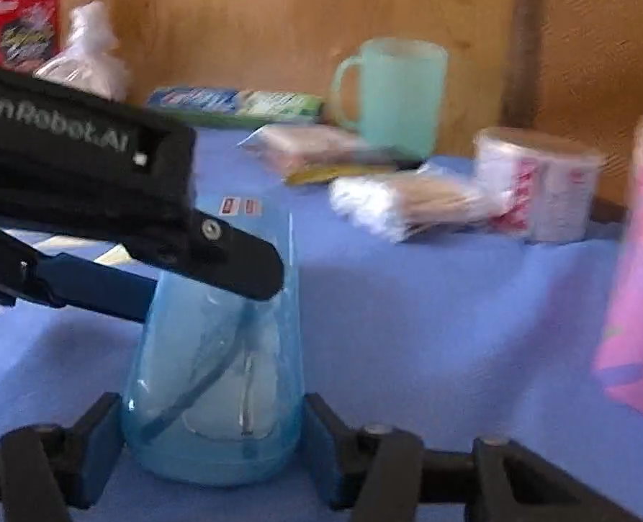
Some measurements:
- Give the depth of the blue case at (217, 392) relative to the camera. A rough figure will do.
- 13cm
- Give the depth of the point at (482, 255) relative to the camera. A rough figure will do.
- 29cm
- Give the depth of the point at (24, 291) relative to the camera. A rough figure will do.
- 17cm
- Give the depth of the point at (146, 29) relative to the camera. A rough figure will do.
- 62cm
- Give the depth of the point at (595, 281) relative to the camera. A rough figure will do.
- 27cm
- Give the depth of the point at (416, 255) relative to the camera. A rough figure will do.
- 29cm
